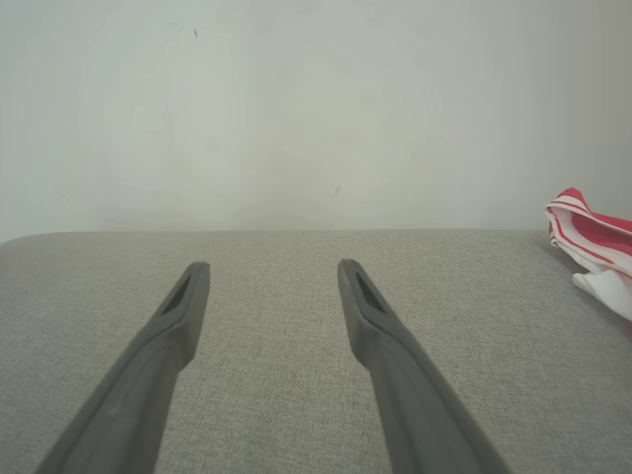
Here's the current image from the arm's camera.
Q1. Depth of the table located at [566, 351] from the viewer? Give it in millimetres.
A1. Around 189 millimetres.

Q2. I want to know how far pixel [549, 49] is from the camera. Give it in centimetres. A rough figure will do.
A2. Around 40 centimetres.

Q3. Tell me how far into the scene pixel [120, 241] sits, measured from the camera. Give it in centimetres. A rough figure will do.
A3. Around 39 centimetres.

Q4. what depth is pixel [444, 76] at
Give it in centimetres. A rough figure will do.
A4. Around 43 centimetres.

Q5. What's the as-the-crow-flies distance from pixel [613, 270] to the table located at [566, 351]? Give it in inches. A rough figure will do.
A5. Around 3 inches.

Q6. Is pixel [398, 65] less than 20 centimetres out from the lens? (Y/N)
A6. N.

